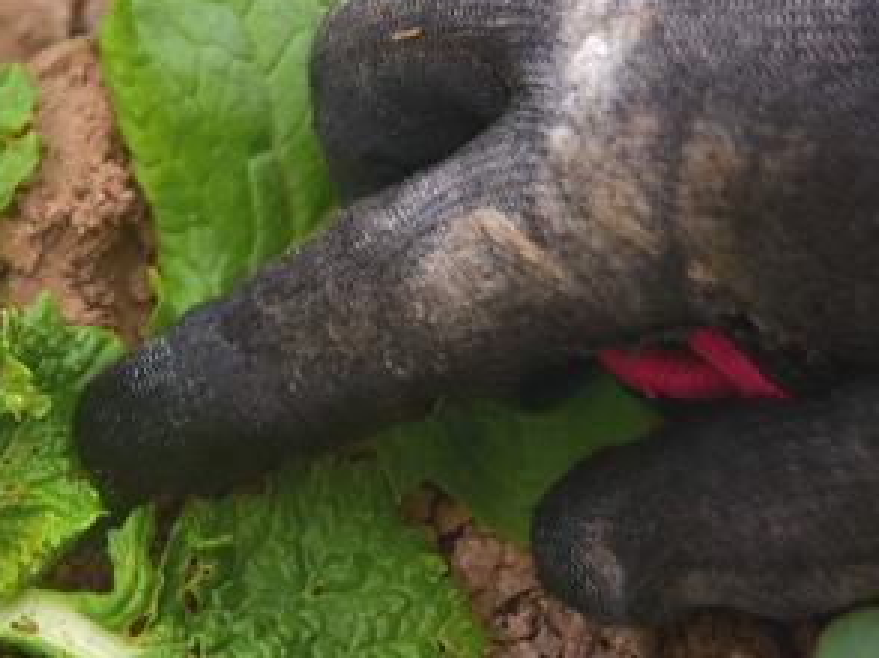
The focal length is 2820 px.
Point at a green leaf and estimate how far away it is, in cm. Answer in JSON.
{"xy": [276, 647], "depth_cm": 46.3}
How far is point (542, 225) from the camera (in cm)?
42.5
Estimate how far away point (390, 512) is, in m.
0.479
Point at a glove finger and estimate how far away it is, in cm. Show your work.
Location: (375, 324)
Edges: (82, 450), (662, 252)
Size in pixels = √((662 − 82)² + (450 − 252)²) = 613 px
True size ≈ 9.6 cm
Depth = focal length × true size ÷ size in pixels = 2820 × 9.6 ÷ 613 = 44.2 cm
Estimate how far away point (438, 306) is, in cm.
43.7
